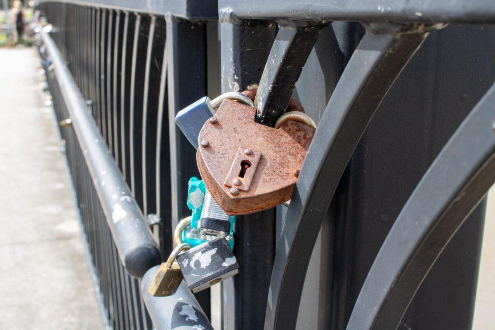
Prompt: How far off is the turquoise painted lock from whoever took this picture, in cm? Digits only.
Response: 56

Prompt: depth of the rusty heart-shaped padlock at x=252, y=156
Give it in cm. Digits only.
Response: 50

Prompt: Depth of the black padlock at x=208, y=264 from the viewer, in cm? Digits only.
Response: 57

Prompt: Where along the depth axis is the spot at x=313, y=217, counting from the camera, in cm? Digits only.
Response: 49

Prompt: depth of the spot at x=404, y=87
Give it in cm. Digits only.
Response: 50

